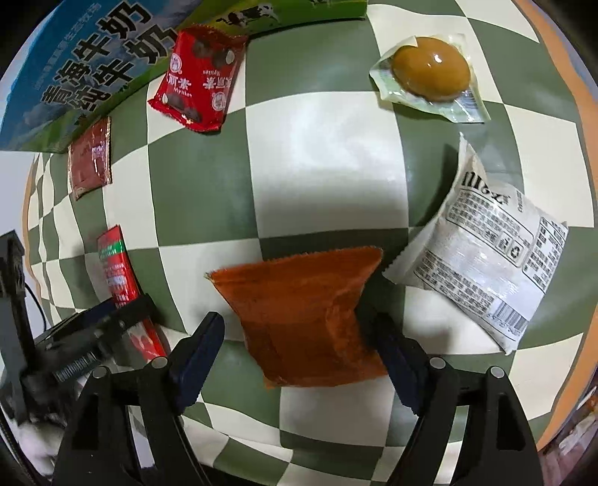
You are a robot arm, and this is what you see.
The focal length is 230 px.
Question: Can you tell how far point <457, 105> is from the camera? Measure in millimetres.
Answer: 111 millimetres

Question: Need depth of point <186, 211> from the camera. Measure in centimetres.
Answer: 16.4 centimetres

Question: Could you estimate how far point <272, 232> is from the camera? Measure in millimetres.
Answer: 152 millimetres

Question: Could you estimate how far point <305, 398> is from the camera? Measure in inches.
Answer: 6.8 inches

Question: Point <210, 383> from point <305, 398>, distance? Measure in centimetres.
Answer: 9.9 centimetres

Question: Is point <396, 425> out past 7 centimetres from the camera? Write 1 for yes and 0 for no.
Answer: 1

